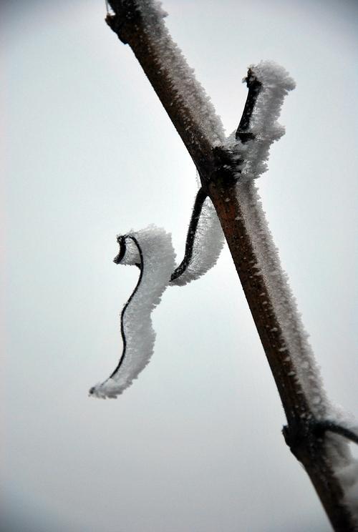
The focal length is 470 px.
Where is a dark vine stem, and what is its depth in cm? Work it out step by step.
Location: (238, 243)
Edges: (138, 0), (349, 529)
Apparent size = sqrt((349 - 138)^2 + (529 - 0)^2) = 570 px
Actual size: about 14.6 cm
Distance from the camera = focal length * actual size / apparent size = 470 * 14.6 / 570 = 12.0 cm
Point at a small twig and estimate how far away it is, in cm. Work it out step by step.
Location: (190, 234)
Edges: (177, 278), (202, 186)
Apparent size = sqrt((202 - 177)^2 + (278 - 186)^2) = 95 px
Actual size: about 2.7 cm
Distance from the camera = focal length * actual size / apparent size = 470 * 2.7 / 95 = 13.4 cm
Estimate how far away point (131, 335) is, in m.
0.128
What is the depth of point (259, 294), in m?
0.119
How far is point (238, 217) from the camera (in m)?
0.120
